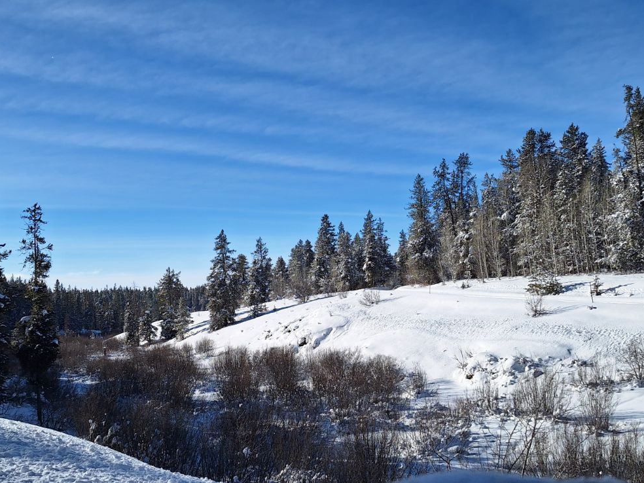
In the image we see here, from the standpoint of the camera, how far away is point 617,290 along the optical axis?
90.4 ft

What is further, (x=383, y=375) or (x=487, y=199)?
(x=487, y=199)

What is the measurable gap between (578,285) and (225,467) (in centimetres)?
2878

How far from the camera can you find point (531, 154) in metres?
49.1

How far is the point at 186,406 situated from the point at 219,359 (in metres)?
8.29

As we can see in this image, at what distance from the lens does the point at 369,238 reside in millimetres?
55670

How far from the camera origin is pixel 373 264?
2179 inches

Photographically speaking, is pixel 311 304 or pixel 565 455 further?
pixel 311 304

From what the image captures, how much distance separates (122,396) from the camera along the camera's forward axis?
1996 centimetres

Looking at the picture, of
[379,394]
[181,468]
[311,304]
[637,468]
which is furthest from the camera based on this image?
[311,304]

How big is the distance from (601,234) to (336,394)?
3578 cm

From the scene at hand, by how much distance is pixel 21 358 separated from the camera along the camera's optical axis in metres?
20.9

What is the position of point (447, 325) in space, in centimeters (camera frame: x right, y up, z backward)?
(678, -459, -2449)

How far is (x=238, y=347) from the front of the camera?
3135 cm

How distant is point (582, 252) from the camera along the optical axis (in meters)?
43.8

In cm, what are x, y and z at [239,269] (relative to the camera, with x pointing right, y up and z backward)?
(-1220, -417, -6435)

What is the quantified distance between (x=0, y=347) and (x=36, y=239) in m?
5.97

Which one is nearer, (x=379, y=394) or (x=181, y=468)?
(x=181, y=468)

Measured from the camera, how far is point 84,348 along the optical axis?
1729 inches

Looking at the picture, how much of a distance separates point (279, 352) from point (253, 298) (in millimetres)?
30637

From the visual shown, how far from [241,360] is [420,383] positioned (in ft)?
32.4

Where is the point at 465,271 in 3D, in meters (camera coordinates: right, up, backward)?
(16.16, -3.46, -51.18)

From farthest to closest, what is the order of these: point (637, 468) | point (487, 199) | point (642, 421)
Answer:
point (487, 199) → point (642, 421) → point (637, 468)
